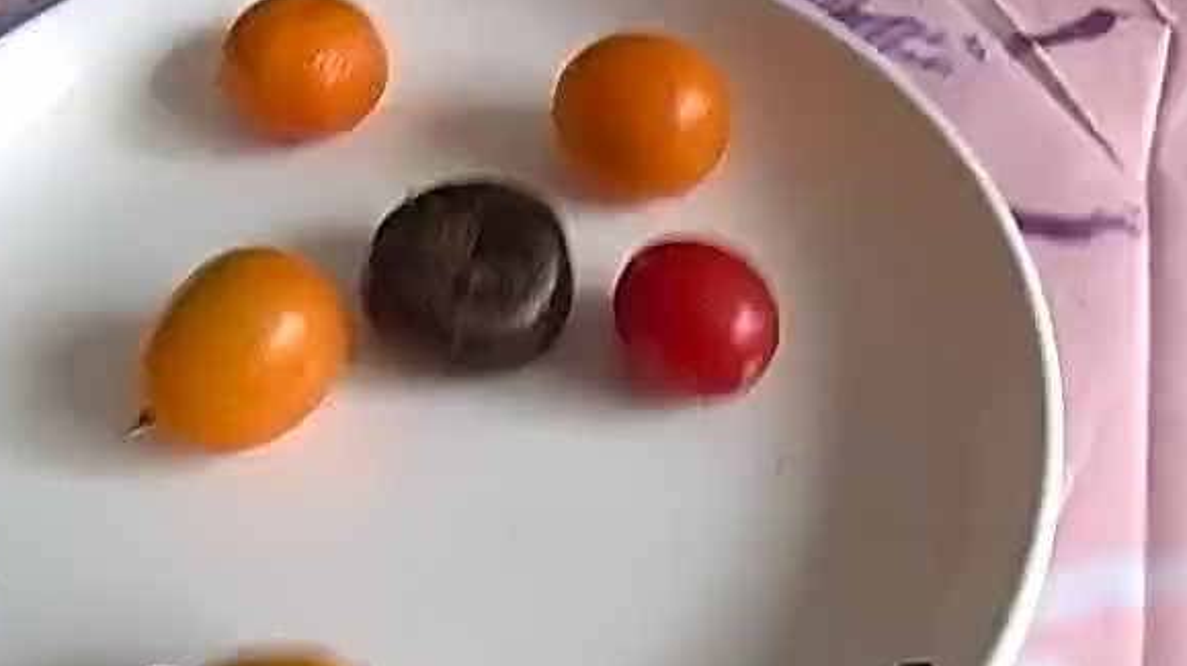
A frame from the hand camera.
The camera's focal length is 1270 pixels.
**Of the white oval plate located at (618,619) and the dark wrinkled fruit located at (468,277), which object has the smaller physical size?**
dark wrinkled fruit

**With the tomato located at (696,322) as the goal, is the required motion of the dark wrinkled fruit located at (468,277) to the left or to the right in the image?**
right

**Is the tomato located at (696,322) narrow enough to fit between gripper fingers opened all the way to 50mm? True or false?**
True

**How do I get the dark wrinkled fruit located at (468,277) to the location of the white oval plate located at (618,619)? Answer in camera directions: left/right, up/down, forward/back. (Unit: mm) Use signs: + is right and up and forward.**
+27, -60, -18

